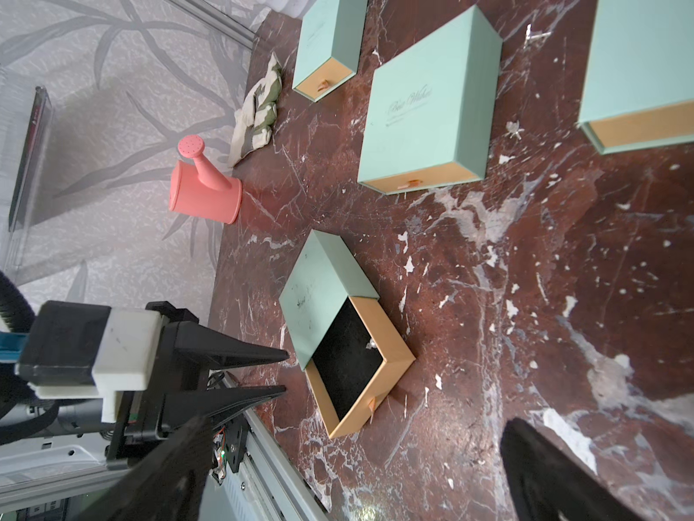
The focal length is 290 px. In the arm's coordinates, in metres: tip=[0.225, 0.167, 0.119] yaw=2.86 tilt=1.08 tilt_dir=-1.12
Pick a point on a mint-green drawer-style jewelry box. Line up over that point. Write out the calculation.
Mint-green drawer-style jewelry box: at (333, 20)
Going straight down, the gripper lands at: (514, 394)
Gap right in the image ≈ -0.126 m
Gap up in the image ≈ 0.341 m
Image right, in the arm's axes = (cos(yaw), sin(yaw)) = (cos(2.86), sin(2.86)) = (-0.961, 0.278)
Image up, in the arm's axes = (-sin(yaw), cos(yaw)) = (-0.278, -0.961)
Move = gap right × image right + gap up × image up = -0.126 × (-0.961, 0.278) + 0.341 × (-0.278, -0.961) = (0.026, -0.363) m
Target = tip + move = (0.225, 0.167) + (0.026, -0.363) = (0.251, -0.196) m
Distance to move = √(0.026² + (-0.363)²) = 0.364 m
Lined up to begin with (within 0.02 m)? 0.364 ≥ 0.02, so no
